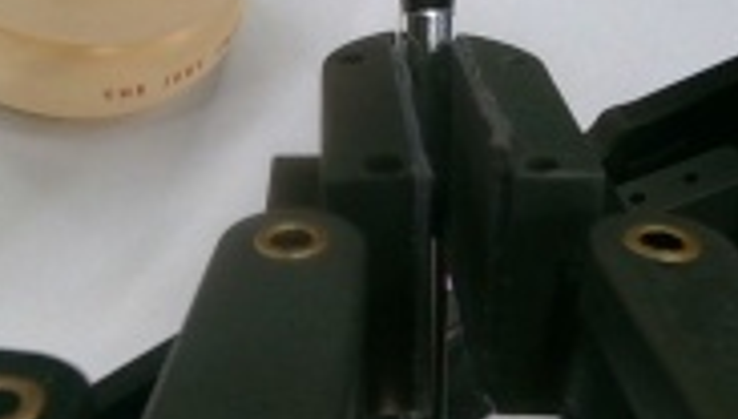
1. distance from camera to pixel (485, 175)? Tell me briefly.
In camera coordinates, pixel (485, 175) has a depth of 0.088 metres.
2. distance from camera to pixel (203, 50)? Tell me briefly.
In camera coordinates, pixel (203, 50) has a depth of 0.248 metres.
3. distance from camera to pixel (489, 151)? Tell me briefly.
In camera coordinates, pixel (489, 151) has a depth of 0.088 metres.
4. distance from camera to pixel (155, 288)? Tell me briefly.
In camera coordinates, pixel (155, 288) has a depth of 0.234 metres.
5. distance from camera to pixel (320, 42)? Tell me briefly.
In camera coordinates, pixel (320, 42) has a depth of 0.298 metres.
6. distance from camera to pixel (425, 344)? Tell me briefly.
In camera coordinates, pixel (425, 344) has a depth of 0.092 metres.
